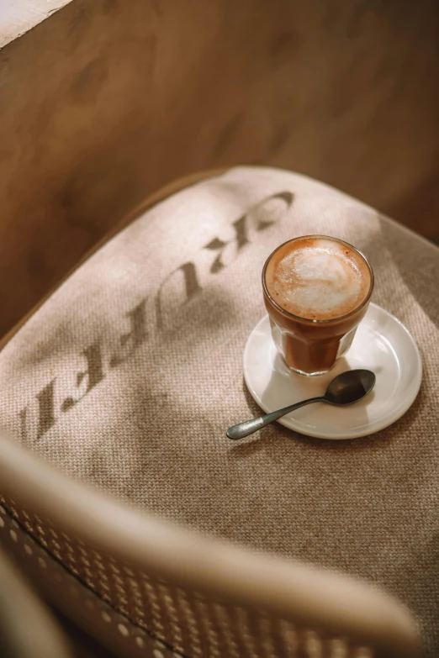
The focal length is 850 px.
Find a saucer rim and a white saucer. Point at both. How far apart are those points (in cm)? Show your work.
Saucer rim: pixel (364, 428), depth ≈ 64.7 cm
White saucer: pixel (363, 352), depth ≈ 70.1 cm
Gap in the image plane ≈ 5.6 cm
Depth gap = 70.1 − 64.7 = 5.4 cm
Distance = √(gap in the image plane² + depth gap²) = √(5.6² + 5.4²) = 7.8 cm
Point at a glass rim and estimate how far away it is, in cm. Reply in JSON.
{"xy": [327, 318], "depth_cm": 64.4}
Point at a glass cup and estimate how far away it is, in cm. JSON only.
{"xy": [314, 333], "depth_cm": 64.3}
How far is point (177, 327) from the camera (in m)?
0.73
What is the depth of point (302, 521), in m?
0.62
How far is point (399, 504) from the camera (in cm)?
63.0
